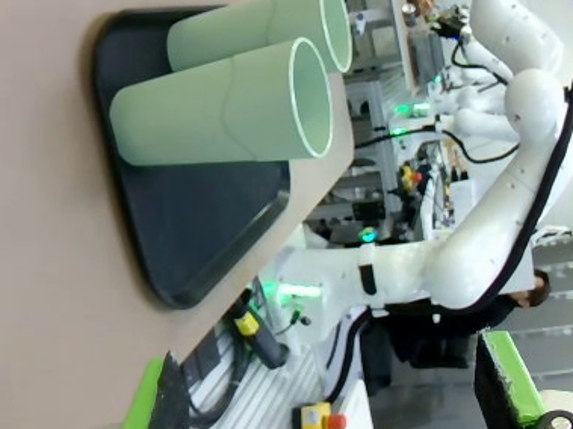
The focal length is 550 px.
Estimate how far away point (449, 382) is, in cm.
392.8
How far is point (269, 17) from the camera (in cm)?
44.9
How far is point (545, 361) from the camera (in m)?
3.774
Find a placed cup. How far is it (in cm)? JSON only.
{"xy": [309, 9], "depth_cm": 43.6}
